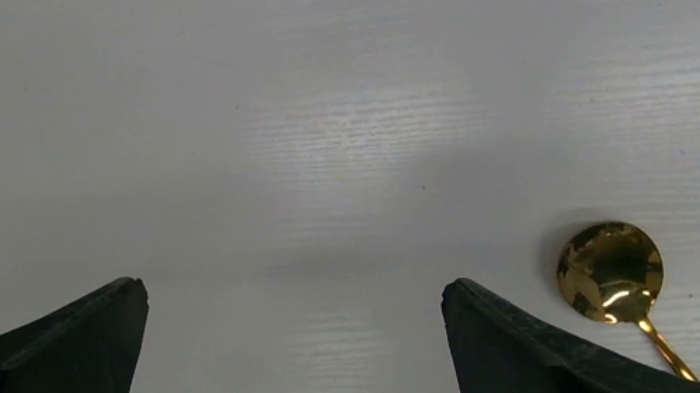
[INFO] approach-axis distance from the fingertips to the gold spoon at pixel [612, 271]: 0.032 m
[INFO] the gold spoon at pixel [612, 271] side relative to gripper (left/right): right
